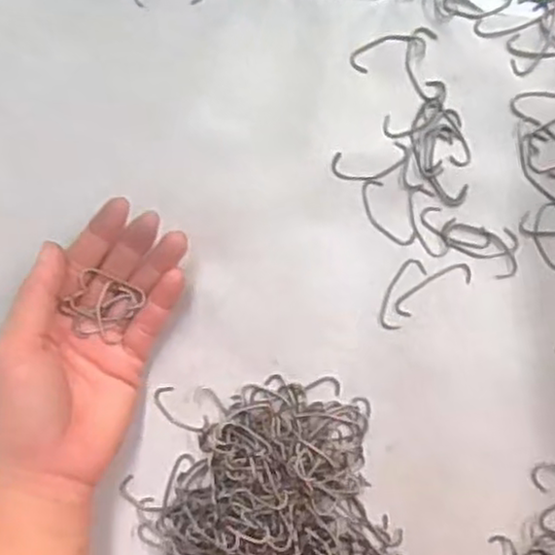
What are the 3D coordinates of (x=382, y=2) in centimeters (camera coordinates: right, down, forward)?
(5.5, -14.4, 35.9)

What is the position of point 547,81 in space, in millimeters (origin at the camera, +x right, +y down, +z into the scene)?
(136, -99, 345)

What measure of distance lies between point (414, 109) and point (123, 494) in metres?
0.25

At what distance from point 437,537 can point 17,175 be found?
0.943 feet

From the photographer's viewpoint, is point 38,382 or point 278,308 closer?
point 38,382

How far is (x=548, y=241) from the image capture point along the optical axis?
0.34 metres

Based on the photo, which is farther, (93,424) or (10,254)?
(10,254)

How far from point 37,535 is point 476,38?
1.025 feet

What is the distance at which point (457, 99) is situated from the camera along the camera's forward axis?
1.153 ft

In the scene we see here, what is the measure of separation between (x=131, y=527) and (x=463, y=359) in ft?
0.62

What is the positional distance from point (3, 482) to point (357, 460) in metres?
0.16

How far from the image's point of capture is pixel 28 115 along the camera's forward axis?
0.38m

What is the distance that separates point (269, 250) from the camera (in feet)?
1.19

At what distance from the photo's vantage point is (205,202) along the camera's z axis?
1.213 feet

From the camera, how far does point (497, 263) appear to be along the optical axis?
13.62 inches

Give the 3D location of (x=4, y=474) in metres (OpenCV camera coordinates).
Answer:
(-0.116, 0.084, 0.305)

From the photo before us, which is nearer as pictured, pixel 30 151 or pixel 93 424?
pixel 93 424

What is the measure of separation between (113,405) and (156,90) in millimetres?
168

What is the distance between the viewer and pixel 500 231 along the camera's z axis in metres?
0.35

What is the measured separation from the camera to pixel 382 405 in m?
0.35

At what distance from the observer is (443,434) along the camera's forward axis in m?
0.35
